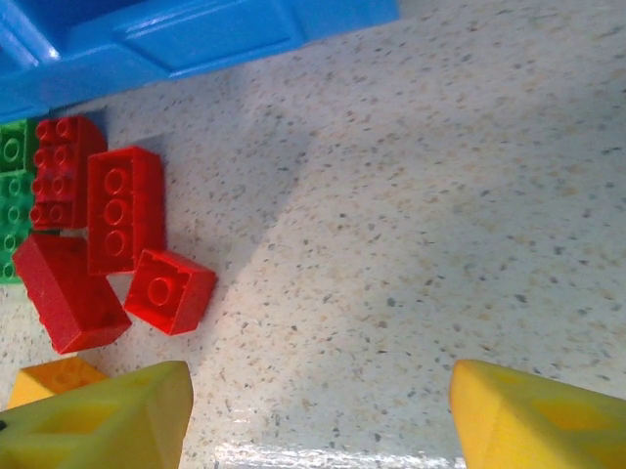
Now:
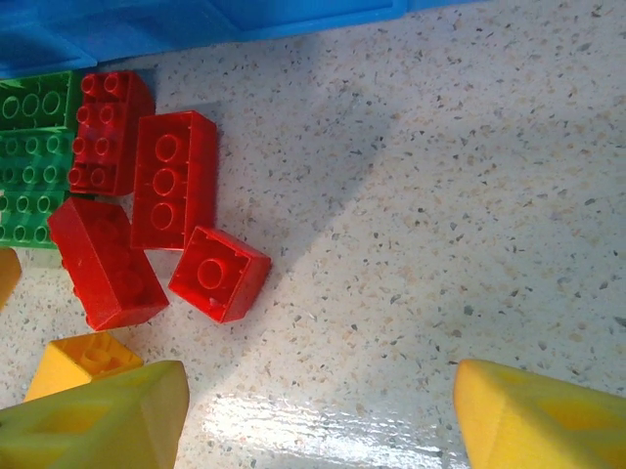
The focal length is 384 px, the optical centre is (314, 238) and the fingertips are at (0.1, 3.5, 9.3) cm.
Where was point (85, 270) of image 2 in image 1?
[47, 299]
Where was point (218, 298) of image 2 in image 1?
[167, 313]
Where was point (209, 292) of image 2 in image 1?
[159, 308]
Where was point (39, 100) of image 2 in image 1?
[1, 148]
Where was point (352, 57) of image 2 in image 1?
[273, 83]
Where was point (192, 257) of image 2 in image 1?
[142, 278]
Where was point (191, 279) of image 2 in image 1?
[143, 298]
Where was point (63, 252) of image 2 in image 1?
[27, 285]
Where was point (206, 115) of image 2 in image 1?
[150, 148]
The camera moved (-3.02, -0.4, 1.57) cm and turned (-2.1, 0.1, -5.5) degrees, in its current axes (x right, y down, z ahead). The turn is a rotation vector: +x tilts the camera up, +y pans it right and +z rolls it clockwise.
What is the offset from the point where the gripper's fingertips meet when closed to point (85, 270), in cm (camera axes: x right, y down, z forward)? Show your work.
Match in image 1: (47, 299)
Lens distortion: small
Corrected for the turn = (47, 299) rotated by (2.1, -0.1, 5.5) degrees = (43, 259)
Shift in x = 43 − 85 = -42 px
Pixels from centre = 43 − 314 = -271 px
Depth = (focal length × move right − pixels from centre × move ahead) ÷ shift = (384 × (-3.02) − (-271) × 1.57) ÷ (-42) = (-1159.68 − (-425.47)) ÷ (-42) = -734.21 ÷ (-42) = 17.5 cm
Right of the camera ≈ -10.6 cm
Down from the camera ≈ 1.5 cm
From the fingertips = (right, down, depth) − fingertips = (-10.6, 1.5, 17.5) − (0.1, 3.5, 9.3) = (-10.7, -2.0, 8.2) cm
If I closed now, would that point be between the fingertips? no
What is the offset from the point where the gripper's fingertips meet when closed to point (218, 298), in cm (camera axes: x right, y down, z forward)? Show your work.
Match in image 1: (167, 313)
Lens distortion: small
Corrected for the turn = (167, 313) rotated by (2.1, -0.1, 5.5) degrees = (161, 284)
Shift in x = 161 − 218 = -57 px
Pixels from centre = 161 − 314 = -153 px
Depth = (focal length × move right − pixels from centre × move ahead) ÷ shift = (384 × (-3.02) − (-153) × 1.57) ÷ (-57) = (-1159.68 − (-240.21)) ÷ (-57) = -919.47 ÷ (-57) = 16.1 cm
Right of the camera = (x − centre x) × depth ÷ focal length = (218 − 314) × 16.1 ÷ 384 = -4.0 cm
Down from the camera = (y − centre y) × depth ÷ focal length = (298 − 238) × 16.1 ÷ 384 = 2.5 cm
From the fingertips = (right, down, depth) − fingertips = (-4.0, 2.5, 16.1) − (0.1, 3.5, 9.3) = (-4.1, -1.0, 6.8) cm
If I closed now, would that point be between the fingertips? no
